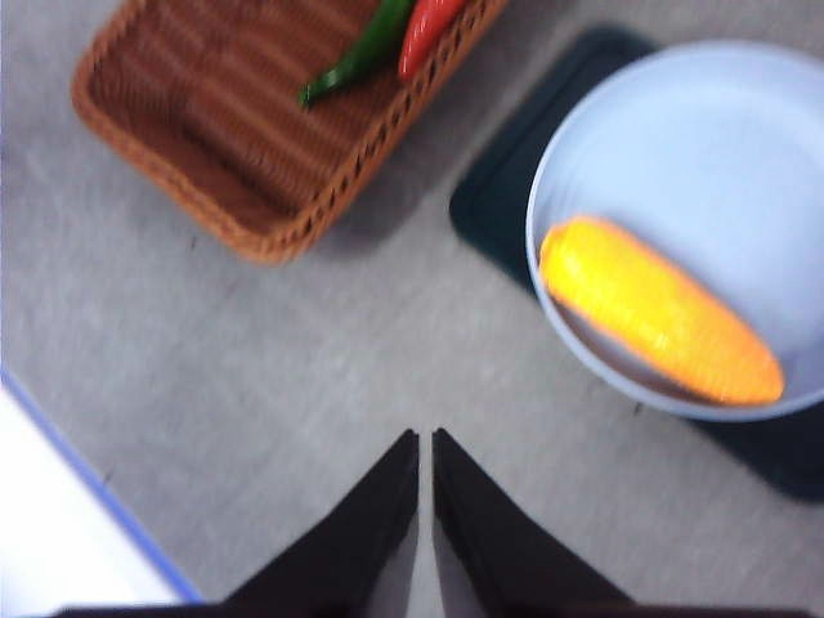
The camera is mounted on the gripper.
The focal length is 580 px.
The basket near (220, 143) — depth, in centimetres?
about 39.1 centimetres
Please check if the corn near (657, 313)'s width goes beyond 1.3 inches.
yep
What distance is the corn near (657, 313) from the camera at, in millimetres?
about 292 millimetres
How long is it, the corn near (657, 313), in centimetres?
about 14.0 centimetres
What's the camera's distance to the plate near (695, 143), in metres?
about 0.346 metres
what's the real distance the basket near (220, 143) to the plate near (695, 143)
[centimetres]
about 30.1 centimetres
